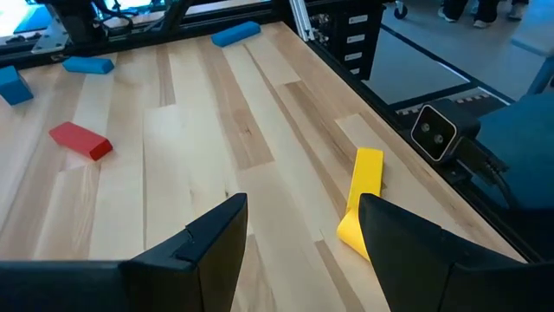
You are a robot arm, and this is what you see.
If a scanner swept across the photo starting from its left edge, which would it reach first, the yellow block at pixel (370, 157) or the red block at pixel (70, 134)? Format: JSON
Answer: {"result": "the red block"}
Suppose the camera were aimed squarely at the red block at pixel (70, 134). Which way, left or right, should it pan to center the yellow block at pixel (370, 157)? Format: JSON
Answer: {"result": "right"}
